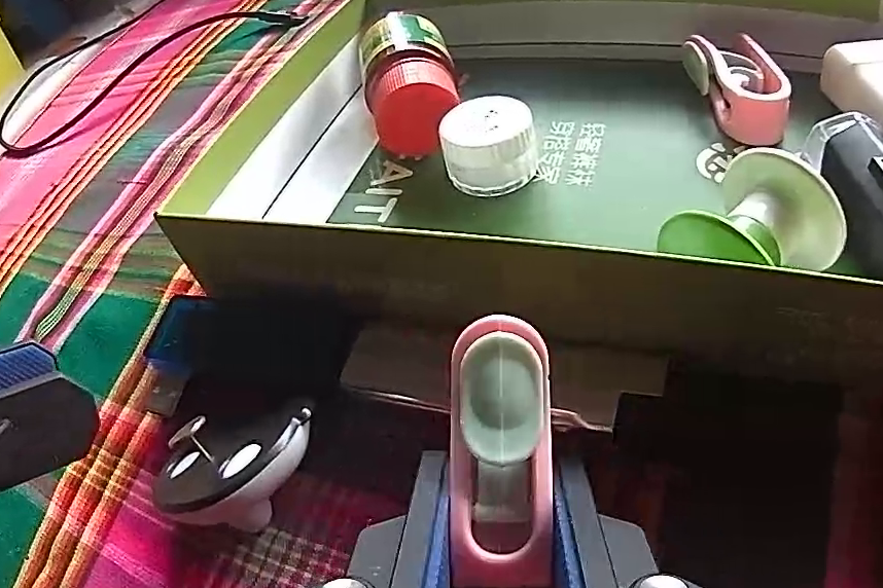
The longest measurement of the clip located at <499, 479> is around 48 millimeters.
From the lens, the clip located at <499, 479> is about 105 millimeters away.
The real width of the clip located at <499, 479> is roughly 17 millimeters.
